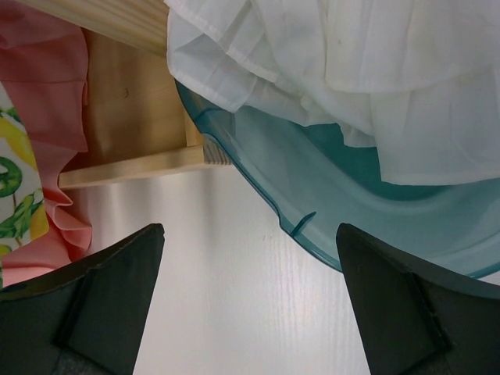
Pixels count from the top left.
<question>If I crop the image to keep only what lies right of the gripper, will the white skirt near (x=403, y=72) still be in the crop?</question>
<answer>Yes.</answer>
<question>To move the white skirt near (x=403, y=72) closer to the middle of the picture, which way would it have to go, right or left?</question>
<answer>Left.</answer>
